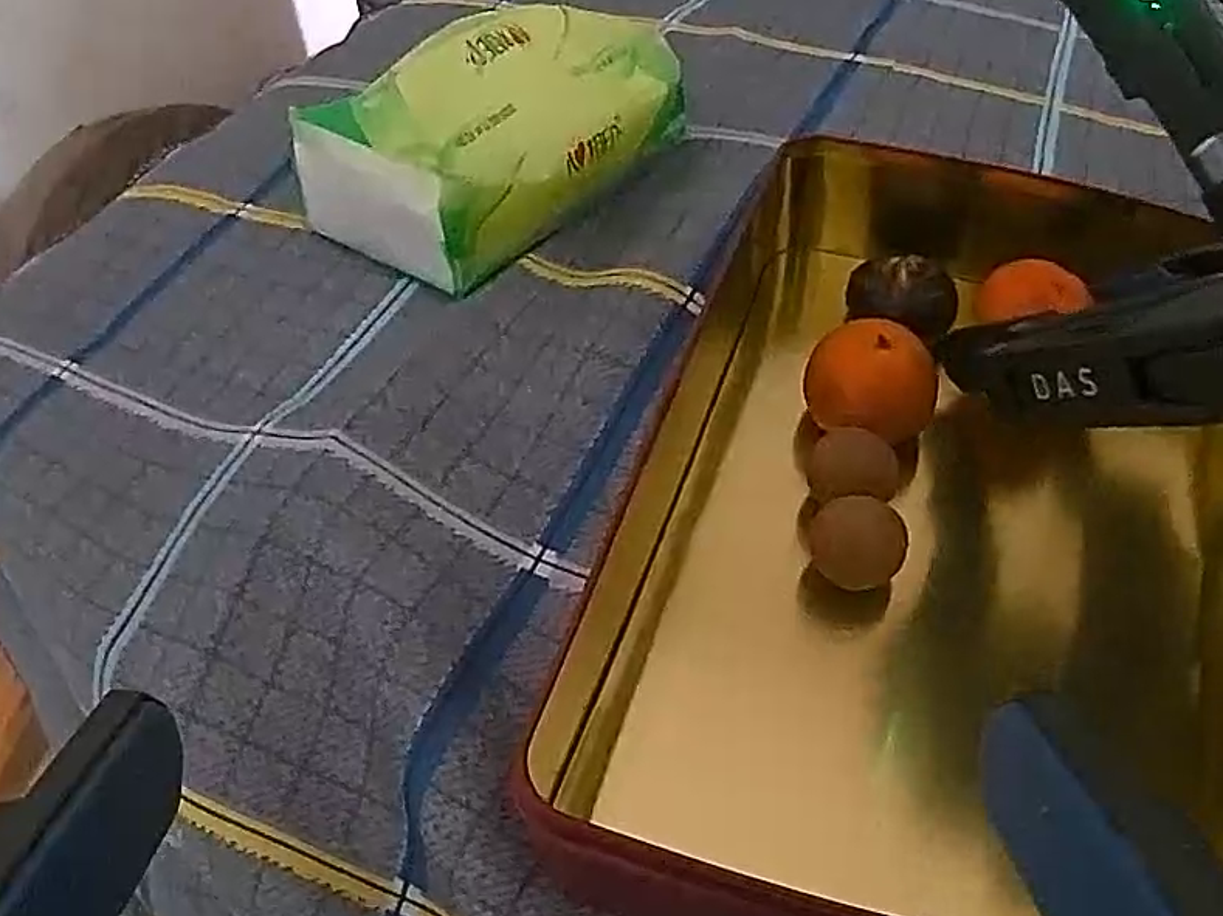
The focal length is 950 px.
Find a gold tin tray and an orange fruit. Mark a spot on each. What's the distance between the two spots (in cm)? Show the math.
Gold tin tray: at (746, 760), depth ≈ 21.0 cm
Orange fruit: at (867, 374), depth ≈ 25.3 cm
Gap in the image plane ≈ 10.0 cm
Depth gap = 25.3 - 21.0 = 4.3 cm
Total distance = sqrt(gap in the image plane^2 + depth gap^2) = sqrt(10.0^2 + 4.3^2) = 10.9 cm
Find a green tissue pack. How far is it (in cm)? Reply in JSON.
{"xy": [513, 115], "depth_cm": 32.1}
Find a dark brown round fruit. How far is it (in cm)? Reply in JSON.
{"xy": [910, 290], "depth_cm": 28.3}
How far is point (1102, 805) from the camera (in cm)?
7.6
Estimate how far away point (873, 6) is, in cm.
49.3
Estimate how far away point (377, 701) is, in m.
0.218
